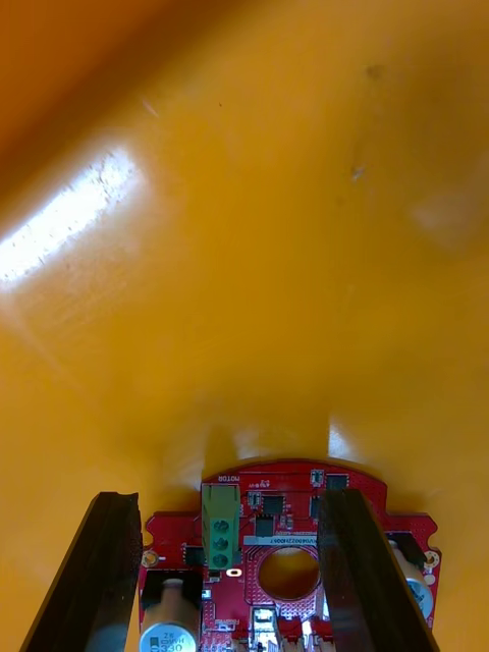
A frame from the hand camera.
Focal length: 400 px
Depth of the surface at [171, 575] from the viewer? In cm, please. 11.7 centimeters
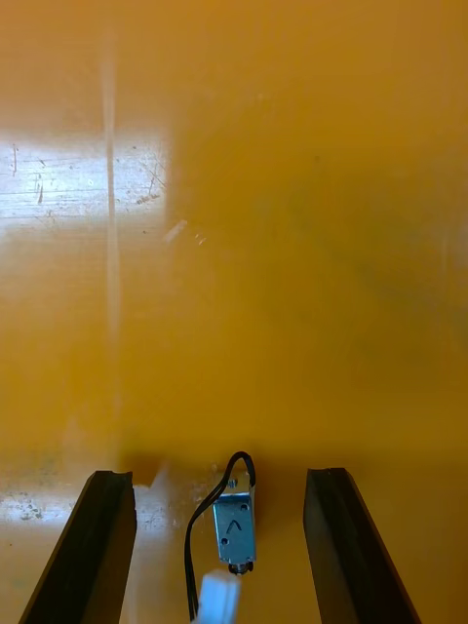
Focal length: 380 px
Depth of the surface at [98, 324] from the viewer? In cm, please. 10.3 centimeters
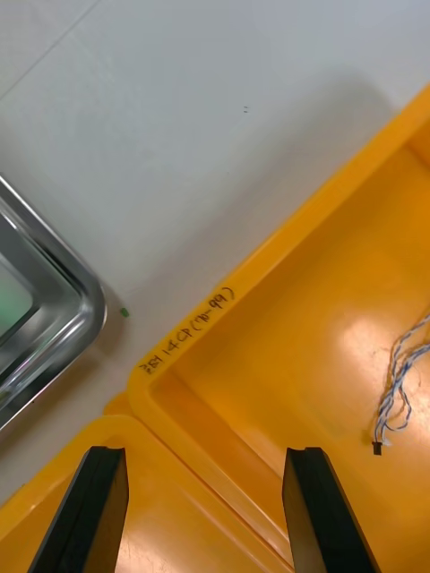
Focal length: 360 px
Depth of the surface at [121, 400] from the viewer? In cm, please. 29.2 centimeters
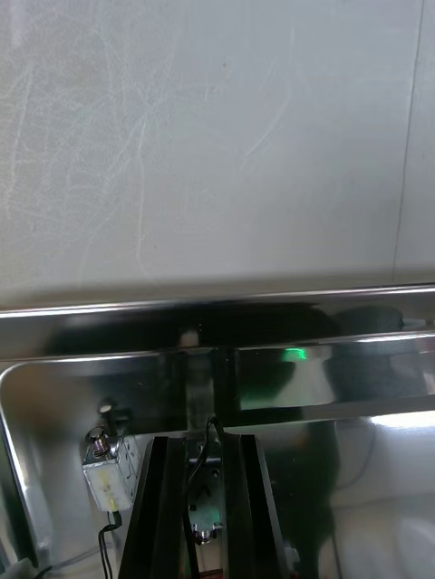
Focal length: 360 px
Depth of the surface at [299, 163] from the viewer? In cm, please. 9.7 centimeters
